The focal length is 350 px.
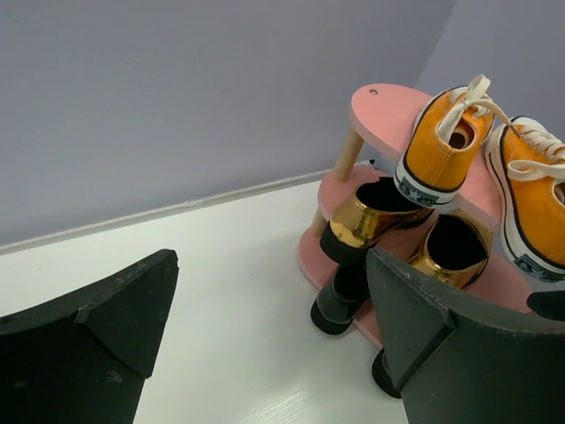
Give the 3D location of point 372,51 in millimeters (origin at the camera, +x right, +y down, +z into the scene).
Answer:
(177, -333, 691)

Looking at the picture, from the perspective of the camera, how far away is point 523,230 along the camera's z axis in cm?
30.9

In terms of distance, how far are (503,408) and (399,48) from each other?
787 millimetres

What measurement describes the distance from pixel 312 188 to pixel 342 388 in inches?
18.45

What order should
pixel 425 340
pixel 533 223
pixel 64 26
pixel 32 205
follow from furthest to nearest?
pixel 32 205
pixel 64 26
pixel 533 223
pixel 425 340

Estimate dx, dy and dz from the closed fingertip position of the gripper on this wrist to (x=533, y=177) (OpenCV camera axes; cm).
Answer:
(23.9, -5.4, 17.1)

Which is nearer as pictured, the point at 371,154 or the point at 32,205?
the point at 32,205

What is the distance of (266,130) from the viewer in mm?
717

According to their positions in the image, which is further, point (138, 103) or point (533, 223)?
point (138, 103)

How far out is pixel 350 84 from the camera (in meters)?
0.730

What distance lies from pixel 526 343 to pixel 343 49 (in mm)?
692

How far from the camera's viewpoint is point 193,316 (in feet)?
1.951

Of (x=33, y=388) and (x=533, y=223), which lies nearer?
(x=33, y=388)

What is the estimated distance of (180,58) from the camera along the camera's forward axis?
519mm

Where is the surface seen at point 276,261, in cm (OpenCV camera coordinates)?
(-1.7, 9.1, 70.3)

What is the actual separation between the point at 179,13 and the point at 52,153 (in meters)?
0.291

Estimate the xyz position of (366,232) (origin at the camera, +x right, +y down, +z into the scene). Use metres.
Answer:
(0.107, 0.021, 0.452)

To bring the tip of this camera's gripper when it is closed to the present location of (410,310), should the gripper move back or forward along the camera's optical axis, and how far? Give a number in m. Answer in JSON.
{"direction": "back", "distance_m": 0.052}

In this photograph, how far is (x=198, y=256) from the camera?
67.6 cm

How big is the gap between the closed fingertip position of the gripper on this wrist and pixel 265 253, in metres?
0.567

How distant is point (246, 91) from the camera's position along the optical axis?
2.035 feet

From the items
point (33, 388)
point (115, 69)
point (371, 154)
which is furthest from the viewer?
point (371, 154)

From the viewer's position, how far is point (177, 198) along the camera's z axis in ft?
2.437

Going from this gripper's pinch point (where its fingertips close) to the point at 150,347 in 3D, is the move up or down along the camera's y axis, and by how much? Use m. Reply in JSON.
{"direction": "down", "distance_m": 0.029}

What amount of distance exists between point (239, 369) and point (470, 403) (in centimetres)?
53.6

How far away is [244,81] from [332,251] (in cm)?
33.9

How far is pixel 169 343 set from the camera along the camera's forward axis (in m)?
0.558
